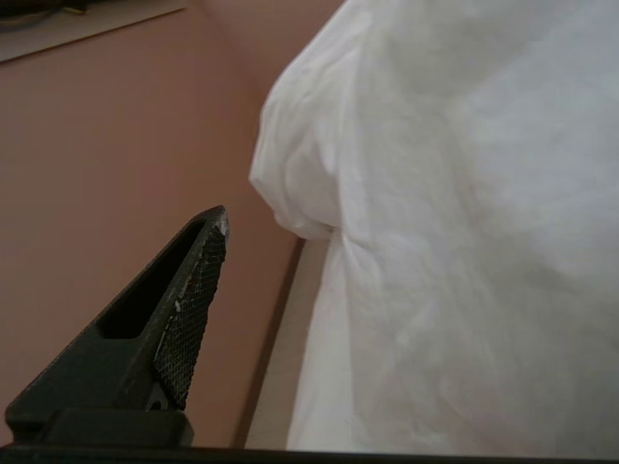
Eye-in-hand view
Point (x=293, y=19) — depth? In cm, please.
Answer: 194 cm
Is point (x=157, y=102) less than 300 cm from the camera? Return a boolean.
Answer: True
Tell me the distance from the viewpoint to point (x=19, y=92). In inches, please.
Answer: 44 in
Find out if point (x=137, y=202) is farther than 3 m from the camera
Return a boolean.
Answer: False
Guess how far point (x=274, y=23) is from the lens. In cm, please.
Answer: 196 cm
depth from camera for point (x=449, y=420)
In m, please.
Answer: 0.13 m
